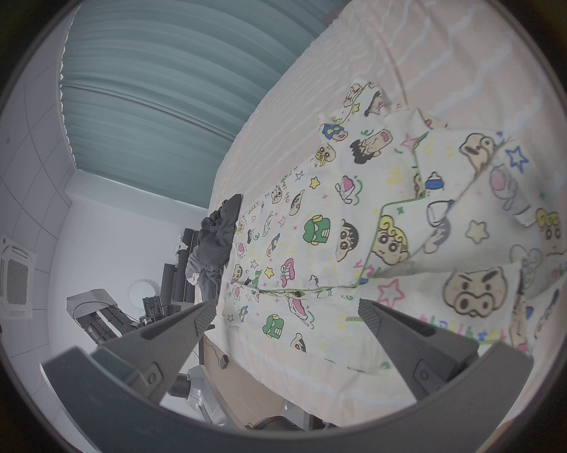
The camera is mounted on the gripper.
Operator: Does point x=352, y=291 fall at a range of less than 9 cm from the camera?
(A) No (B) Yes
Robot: A
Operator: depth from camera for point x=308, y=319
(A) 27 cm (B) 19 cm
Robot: B
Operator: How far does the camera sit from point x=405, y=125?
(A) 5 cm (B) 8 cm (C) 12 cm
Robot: C
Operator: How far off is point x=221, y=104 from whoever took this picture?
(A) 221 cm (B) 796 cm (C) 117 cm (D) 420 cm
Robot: C
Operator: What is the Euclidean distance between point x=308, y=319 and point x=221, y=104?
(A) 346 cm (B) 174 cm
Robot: B
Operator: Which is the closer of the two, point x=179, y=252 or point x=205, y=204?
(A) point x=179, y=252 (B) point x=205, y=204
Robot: A
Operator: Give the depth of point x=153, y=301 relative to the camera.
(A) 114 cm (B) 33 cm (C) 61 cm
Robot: B
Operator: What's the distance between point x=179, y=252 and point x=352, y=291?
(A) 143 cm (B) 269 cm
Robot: B
